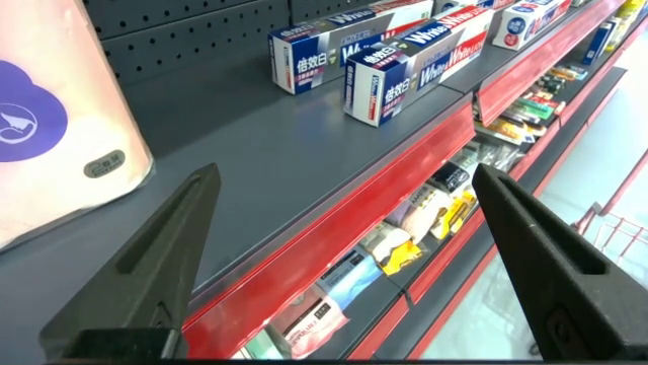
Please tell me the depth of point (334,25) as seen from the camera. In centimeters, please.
36.0 centimeters from the camera.
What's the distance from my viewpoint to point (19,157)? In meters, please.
Estimated at 0.200 meters.
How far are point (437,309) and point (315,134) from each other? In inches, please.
It comes to 34.6 inches.
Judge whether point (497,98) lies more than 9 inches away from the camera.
Yes
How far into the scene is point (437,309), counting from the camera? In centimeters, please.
It's 99.8 centimeters away.
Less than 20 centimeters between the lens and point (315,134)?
No
